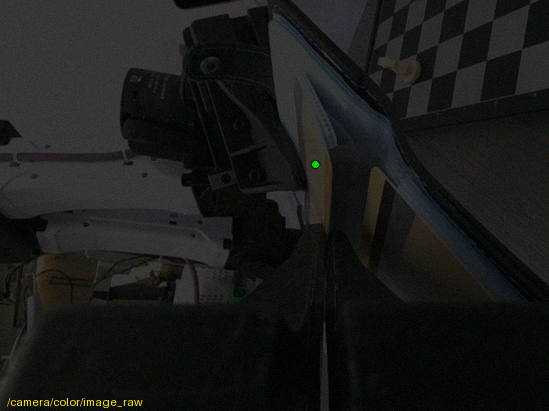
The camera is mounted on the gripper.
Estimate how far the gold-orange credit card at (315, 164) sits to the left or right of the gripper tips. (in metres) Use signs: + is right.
-0.005

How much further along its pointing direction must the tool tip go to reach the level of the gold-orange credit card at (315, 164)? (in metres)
0.020

